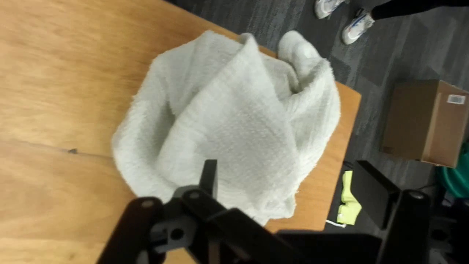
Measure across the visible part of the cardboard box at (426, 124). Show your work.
True size ~ 43.7 cm
Edges: (418, 160), (436, 80)
Size in pixels = sqrt((436 - 418)**2 + (160 - 80)**2) = 82 px
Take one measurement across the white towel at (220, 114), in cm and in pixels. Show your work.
True size ~ 17.7 cm
Edges: (135, 95), (328, 139)
Size in pixels = sqrt((328 - 135)**2 + (139 - 95)**2) = 198 px
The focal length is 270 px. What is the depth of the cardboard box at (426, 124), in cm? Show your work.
Depth = focal length * true size / size in pixels = 270 * 43.7 / 82 = 143.9 cm
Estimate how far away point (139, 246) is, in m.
0.09
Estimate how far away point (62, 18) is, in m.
0.20
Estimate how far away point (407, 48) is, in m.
1.62
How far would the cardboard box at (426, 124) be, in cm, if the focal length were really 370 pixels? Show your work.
Depth = focal length * true size / size in pixels = 370 * 43.7 / 82 = 197.2 cm
